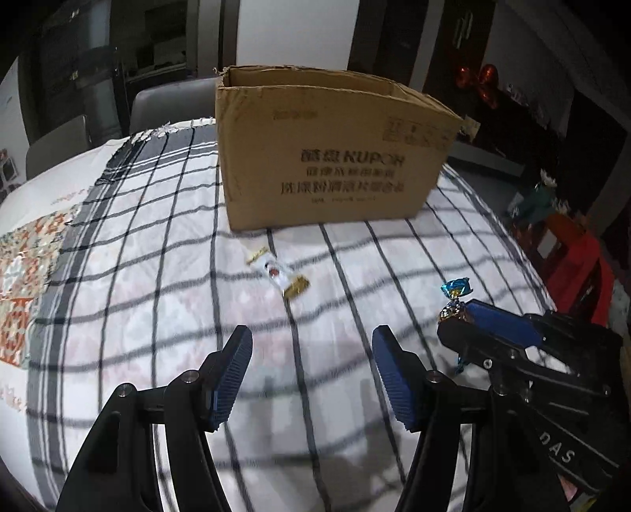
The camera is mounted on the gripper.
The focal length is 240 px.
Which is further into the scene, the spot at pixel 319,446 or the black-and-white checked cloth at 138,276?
the black-and-white checked cloth at 138,276
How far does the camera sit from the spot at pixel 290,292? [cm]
~20.4cm
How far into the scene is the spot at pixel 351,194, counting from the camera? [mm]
~238mm
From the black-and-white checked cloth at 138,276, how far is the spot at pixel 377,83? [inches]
~14.9in
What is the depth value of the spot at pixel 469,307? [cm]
~13.0cm
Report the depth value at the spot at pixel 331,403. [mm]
~156mm
